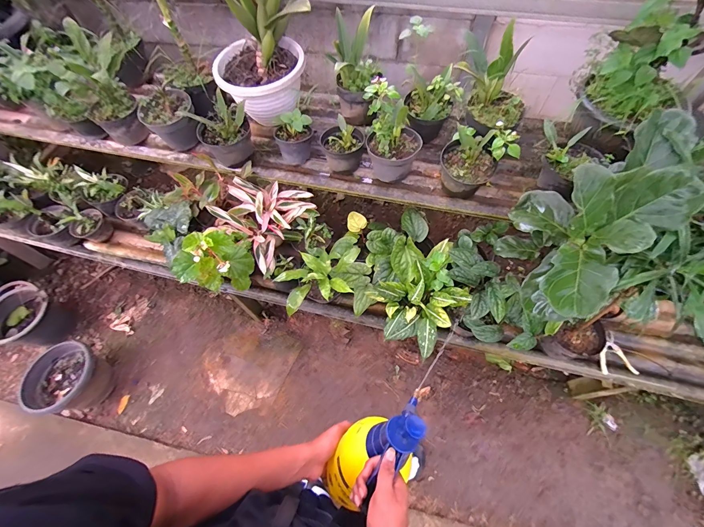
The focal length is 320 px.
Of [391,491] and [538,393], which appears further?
[538,393]

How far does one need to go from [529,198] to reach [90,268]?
2.38 meters

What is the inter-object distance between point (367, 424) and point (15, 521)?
0.48m

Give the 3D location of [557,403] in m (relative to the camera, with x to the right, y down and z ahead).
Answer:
(0.901, 0.612, 1.386)

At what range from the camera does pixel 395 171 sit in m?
1.06

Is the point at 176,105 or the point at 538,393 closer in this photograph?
the point at 176,105

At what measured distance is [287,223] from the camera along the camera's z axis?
1207 mm

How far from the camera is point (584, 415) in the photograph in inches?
53.41

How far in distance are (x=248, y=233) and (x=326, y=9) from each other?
1.13 m

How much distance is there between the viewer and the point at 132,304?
182.5 cm

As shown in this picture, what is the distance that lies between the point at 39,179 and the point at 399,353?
1.81 m

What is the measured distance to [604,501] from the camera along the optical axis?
3.998 ft

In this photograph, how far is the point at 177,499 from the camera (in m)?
0.41

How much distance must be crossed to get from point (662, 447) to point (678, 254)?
1.15 metres

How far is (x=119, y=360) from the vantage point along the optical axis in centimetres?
161.5

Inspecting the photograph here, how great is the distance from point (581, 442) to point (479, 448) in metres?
0.42

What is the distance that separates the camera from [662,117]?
0.69m

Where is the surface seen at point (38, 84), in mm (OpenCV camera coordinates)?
(-1169, -669, 1179)

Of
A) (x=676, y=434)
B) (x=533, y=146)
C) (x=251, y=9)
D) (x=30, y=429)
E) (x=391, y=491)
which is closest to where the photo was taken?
(x=391, y=491)

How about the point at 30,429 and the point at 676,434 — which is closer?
the point at 676,434

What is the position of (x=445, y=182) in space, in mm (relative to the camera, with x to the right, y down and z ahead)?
(304, -263, 1031)

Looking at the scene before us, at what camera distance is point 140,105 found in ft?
3.88

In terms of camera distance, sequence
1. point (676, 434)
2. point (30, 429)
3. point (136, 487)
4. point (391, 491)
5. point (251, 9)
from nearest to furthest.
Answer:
point (136, 487) → point (391, 491) → point (251, 9) → point (676, 434) → point (30, 429)
